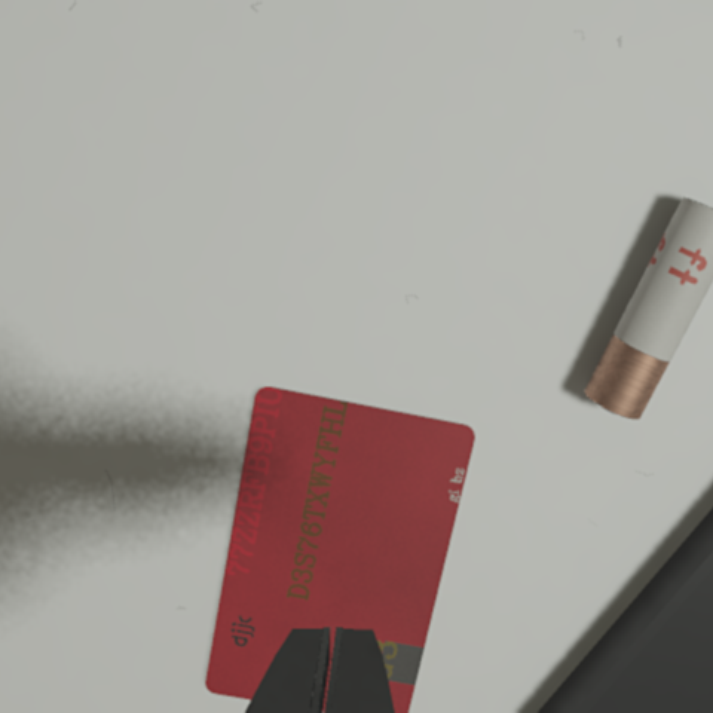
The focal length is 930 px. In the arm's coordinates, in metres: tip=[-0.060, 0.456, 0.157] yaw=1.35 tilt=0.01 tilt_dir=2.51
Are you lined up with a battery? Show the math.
Battery: pixel (661, 308)
Where the gripper would land: (361, 431)
Gap right in the picture ≈ 0.066 m
Gap up in the picture ≈ 0.034 m
Picture right, in the arm's axes = (cos(yaw), sin(yaw)) = (cos(1.35), sin(1.35)) = (0.219, 0.976)
Picture up, in the arm's axes = (-sin(yaw), cos(yaw)) = (-0.976, 0.219)
Move = gap right · picture right + gap up · picture up = 0.066 · (0.219, 0.976) + 0.034 · (-0.976, 0.219) = (-0.019, 0.072) m
Goal = tip + move = (-0.060, 0.456) + (-0.019, 0.072) = (-0.079, 0.528) m
Length of the move = √((-0.019)² + 0.072²) = 0.074 m
Lined up (within 0.02 m)? 0.074 ≥ 0.02, so no
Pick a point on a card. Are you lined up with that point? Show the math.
Card: pixel (336, 534)
Where the gripper would land: (361, 431)
Gap right in the picture ≈ -0.006 m
Gap up in the picture ≈ -0.027 m
Picture right, in the arm's axes = (cos(yaw), sin(yaw)) = (cos(1.35), sin(1.35)) = (0.219, 0.976)
Picture up, in the arm's axes = (-sin(yaw), cos(yaw)) = (-0.976, 0.219)
Move = gap right · picture right + gap up · picture up = -0.006 · (0.219, 0.976) + (-0.027) · (-0.976, 0.219) = (0.025, -0.012) m
Goal = tip + move = (-0.060, 0.456) + (0.025, -0.012) = (-0.035, 0.444) m
Length of the move = √(0.025² + (-0.012)²) = 0.028 m
Lined up (within 0.02 m)? 0.028 ≥ 0.02, so no
